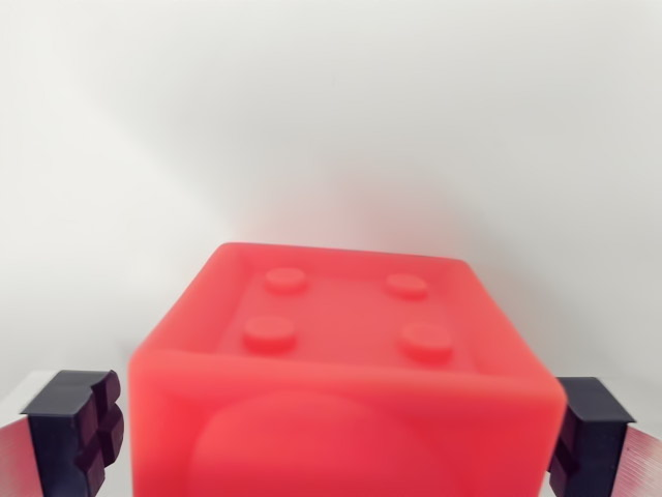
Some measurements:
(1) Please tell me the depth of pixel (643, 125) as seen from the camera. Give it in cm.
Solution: Its depth is about 10.6 centimetres.
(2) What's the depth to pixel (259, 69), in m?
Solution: 0.104 metres.
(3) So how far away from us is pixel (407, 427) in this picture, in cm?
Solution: Pixel (407, 427) sits about 6.8 centimetres away.
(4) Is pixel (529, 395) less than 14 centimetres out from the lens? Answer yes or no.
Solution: yes
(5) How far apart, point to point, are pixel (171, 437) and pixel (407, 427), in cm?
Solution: Around 3.1 centimetres, point to point.
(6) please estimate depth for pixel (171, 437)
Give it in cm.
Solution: 6.8 centimetres.
